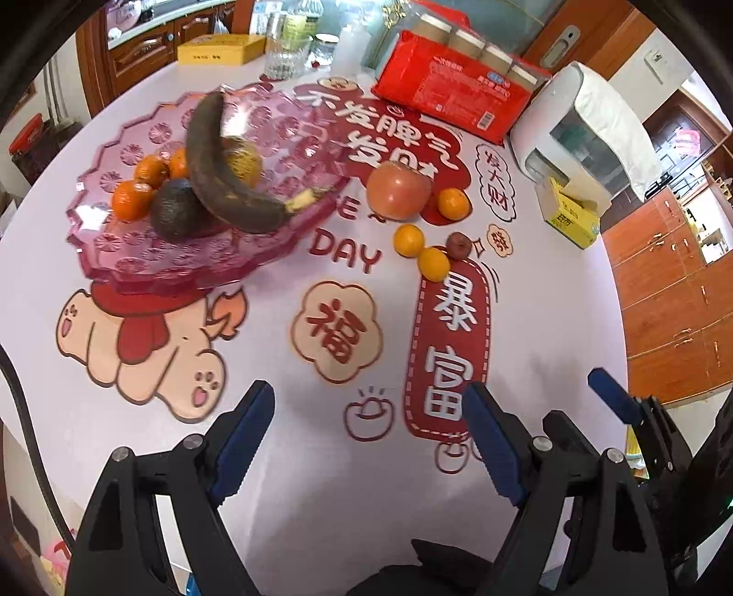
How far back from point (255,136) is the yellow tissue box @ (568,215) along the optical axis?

0.132 metres

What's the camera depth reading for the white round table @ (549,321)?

0.339 metres

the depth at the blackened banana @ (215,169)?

0.177 metres

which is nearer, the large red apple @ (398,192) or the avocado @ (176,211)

the avocado

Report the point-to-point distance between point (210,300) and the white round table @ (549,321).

0.416 metres

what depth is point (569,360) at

0.329 metres

